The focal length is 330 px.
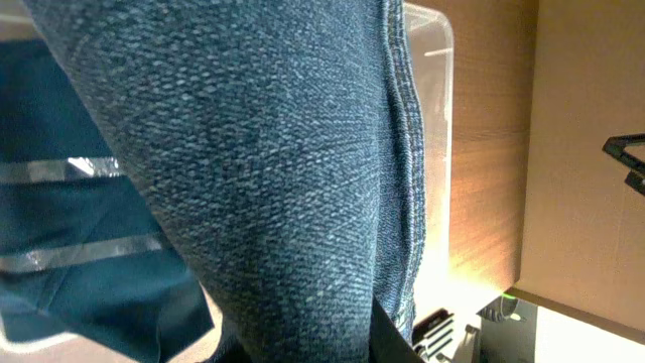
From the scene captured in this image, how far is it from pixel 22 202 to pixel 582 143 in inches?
35.38

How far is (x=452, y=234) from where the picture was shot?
24.20 inches

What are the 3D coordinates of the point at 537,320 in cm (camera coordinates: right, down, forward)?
(152.9, 98.4, 231.7)

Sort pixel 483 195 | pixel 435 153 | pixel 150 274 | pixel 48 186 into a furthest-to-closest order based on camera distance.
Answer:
pixel 483 195, pixel 435 153, pixel 150 274, pixel 48 186

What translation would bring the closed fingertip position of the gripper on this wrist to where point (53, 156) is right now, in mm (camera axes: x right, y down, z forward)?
(-159, -49, 97)

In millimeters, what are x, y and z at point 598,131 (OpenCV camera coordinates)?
(572, -106, 675)

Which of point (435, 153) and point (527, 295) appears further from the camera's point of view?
point (527, 295)

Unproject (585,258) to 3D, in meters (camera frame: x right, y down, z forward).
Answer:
(0.582, 0.170, 0.722)

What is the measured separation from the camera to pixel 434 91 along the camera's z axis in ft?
1.094

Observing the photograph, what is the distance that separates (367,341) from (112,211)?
20.8cm

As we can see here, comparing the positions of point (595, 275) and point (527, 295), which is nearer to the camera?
point (595, 275)

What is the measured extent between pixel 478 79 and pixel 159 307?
618mm

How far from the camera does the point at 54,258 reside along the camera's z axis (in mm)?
201

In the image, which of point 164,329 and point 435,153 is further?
point 435,153

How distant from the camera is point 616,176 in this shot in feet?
2.168

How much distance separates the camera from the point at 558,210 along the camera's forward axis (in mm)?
751

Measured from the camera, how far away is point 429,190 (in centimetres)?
34.6

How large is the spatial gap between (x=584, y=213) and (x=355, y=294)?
857mm

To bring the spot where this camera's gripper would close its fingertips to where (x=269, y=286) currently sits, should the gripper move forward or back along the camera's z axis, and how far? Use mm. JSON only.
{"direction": "back", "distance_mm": 30}

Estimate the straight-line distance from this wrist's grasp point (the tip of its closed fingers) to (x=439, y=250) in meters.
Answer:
0.306

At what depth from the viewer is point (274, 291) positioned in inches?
2.58

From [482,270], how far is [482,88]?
38.7 centimetres

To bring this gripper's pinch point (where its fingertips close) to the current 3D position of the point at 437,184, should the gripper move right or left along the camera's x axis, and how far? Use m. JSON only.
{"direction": "right", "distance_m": 0.121}

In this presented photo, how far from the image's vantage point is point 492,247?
0.728m

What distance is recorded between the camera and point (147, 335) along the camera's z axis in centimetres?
23.4

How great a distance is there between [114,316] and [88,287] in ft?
0.087

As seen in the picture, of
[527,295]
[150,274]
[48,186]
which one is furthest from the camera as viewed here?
[527,295]
